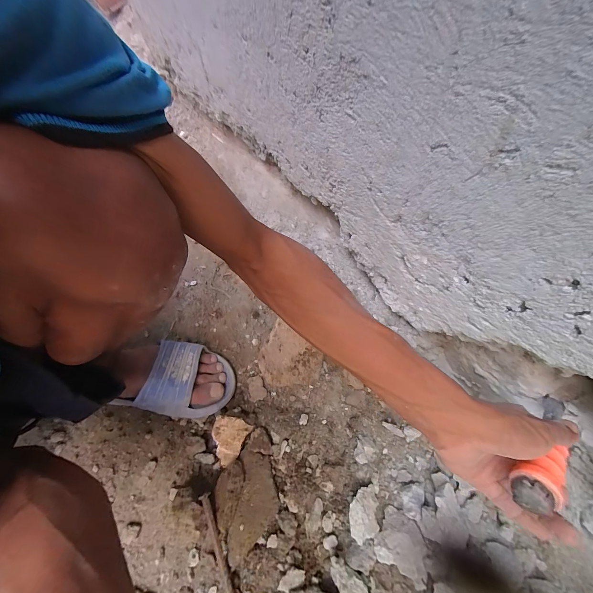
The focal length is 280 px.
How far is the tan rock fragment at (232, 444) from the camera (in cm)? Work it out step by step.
Edge pixels: (244, 421), (220, 465)
Real size: about 7.2 cm
Apparent size = sqrt((244 - 220)^2 + (465 - 421)^2) = 50 px
Distance from the camera = focal length * real size / apparent size = 280 * 7.2 / 50 = 40.3 cm
